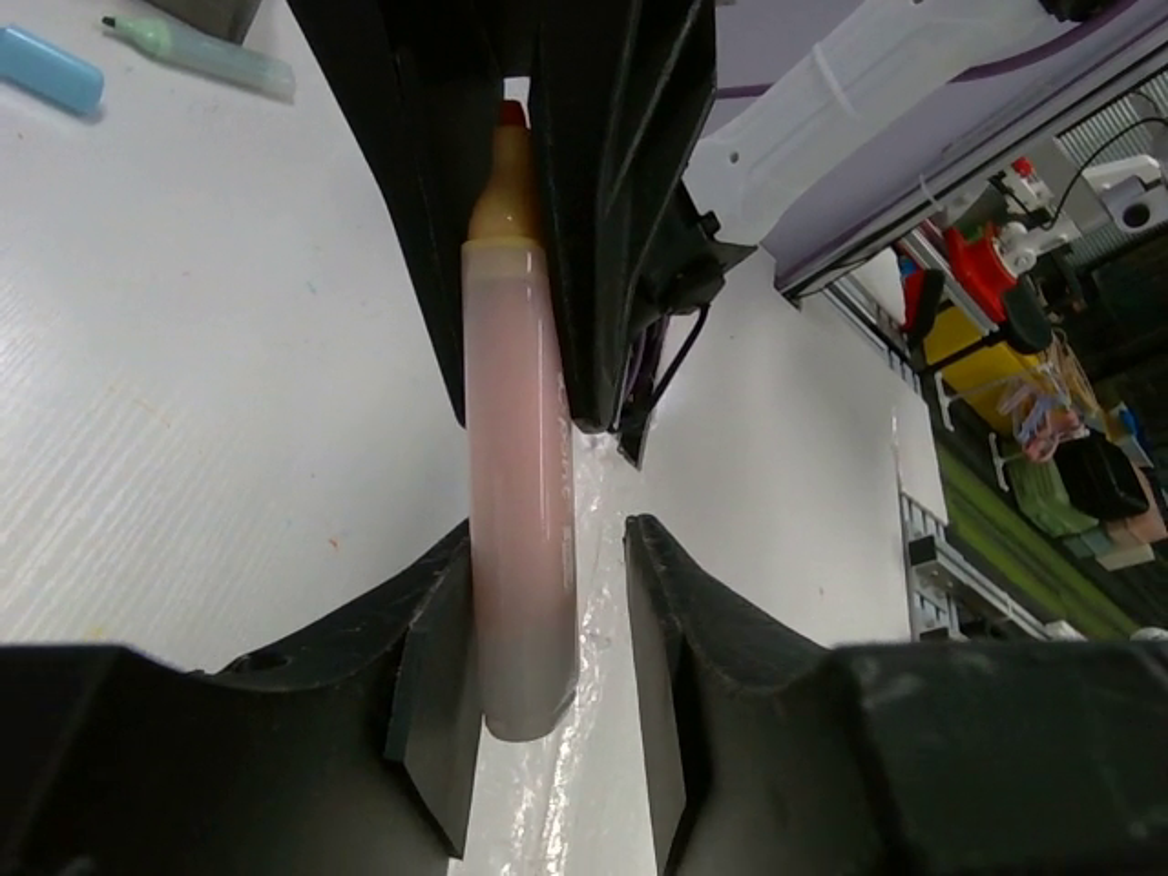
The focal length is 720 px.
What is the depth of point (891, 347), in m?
1.013
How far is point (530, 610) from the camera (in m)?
0.109
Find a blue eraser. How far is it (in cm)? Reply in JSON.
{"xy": [42, 68], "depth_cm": 34.3}
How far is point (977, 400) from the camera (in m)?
3.817
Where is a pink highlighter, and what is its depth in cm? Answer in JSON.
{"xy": [517, 400], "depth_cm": 10.8}
